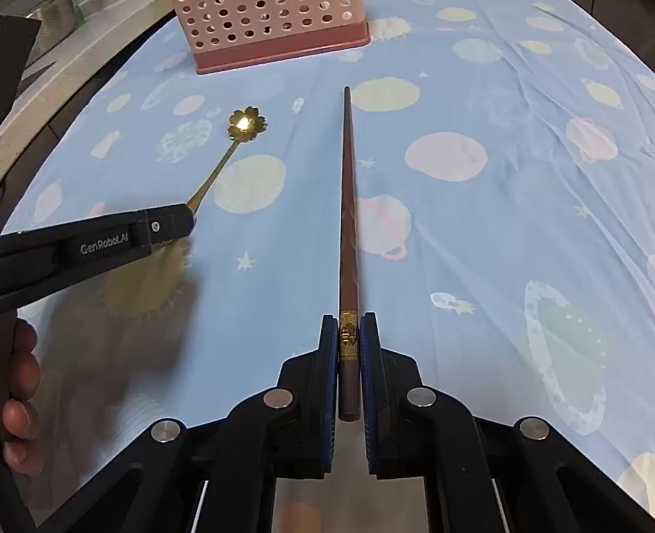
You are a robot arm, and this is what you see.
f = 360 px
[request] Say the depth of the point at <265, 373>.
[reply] 15.3 centimeters
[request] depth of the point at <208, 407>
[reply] 14.8 centimeters
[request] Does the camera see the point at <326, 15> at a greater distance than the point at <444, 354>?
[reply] Yes
